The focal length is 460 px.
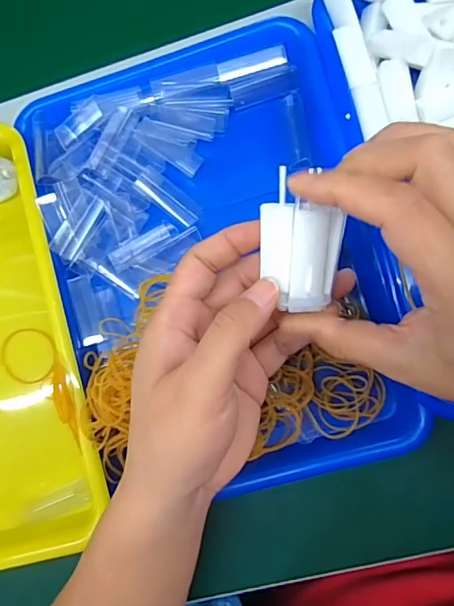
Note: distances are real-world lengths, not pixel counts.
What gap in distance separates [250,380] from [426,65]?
24.8 cm

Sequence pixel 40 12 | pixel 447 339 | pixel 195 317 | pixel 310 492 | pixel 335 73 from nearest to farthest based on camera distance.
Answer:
pixel 447 339 < pixel 195 317 < pixel 335 73 < pixel 310 492 < pixel 40 12

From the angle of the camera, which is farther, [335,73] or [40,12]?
[40,12]

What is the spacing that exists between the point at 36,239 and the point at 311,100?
23.4 cm

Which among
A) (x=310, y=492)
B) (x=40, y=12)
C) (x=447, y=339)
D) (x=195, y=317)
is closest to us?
(x=447, y=339)

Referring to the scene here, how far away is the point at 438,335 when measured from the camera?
21.7 cm

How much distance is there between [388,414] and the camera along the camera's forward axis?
333 millimetres

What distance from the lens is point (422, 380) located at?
233 mm

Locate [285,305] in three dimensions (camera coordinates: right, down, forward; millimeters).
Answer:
(31, 2, 245)

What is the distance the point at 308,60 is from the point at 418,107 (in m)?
0.089

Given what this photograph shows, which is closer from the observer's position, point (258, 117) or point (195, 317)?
point (195, 317)

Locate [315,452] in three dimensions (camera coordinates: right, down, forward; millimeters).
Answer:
(65, 110, 338)

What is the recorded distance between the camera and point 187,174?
362mm

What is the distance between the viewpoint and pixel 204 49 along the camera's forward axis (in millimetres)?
351

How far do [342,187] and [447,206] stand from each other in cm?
4.6

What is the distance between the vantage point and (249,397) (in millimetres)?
283

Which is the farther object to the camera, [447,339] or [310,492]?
[310,492]

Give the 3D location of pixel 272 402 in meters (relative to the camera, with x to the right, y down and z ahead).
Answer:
(0.033, 0.072, 0.330)

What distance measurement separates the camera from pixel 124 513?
25.5cm

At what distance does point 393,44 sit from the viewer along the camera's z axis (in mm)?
326

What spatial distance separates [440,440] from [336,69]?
0.289 m

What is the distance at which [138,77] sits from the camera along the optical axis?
356 millimetres

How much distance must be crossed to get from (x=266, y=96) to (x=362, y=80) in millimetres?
74
